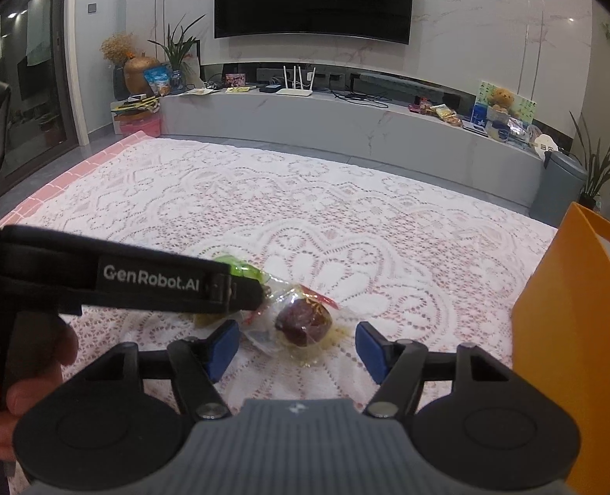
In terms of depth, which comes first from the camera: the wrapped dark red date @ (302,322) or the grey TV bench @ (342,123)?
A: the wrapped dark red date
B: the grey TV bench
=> A
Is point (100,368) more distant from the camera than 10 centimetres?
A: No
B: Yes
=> A
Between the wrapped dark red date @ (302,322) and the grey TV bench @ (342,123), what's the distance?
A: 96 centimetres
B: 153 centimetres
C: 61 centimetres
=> B
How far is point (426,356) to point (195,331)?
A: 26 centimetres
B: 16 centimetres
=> B
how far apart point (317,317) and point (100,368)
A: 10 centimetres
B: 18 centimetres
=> A
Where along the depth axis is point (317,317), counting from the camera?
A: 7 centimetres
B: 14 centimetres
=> B
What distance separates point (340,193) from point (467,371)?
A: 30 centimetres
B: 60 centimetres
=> A
